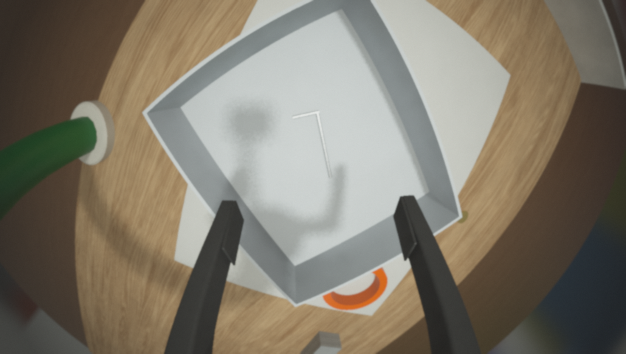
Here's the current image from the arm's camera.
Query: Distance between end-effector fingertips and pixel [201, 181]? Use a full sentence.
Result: Measured at the fingertips, my distance to pixel [201, 181] is 13.2 centimetres.
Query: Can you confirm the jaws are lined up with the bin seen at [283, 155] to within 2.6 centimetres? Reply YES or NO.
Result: NO
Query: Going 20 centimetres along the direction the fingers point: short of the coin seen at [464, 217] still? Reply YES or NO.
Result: NO
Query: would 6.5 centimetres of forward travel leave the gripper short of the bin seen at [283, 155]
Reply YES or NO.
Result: YES
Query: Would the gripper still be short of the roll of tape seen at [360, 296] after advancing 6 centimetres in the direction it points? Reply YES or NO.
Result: NO
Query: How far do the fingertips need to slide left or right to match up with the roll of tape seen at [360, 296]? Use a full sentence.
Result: The lateral move that lines the hand up with the roll of tape seen at [360, 296] is 7.4 centimetres right.
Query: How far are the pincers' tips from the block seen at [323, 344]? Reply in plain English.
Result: Straight-line range from the fingertips to the block seen at [323, 344]: 35.8 centimetres.
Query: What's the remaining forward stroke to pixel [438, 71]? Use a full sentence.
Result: Depth-wise, along the approach, pixel [438, 71] lies in front of the fingers by 18.2 centimetres.
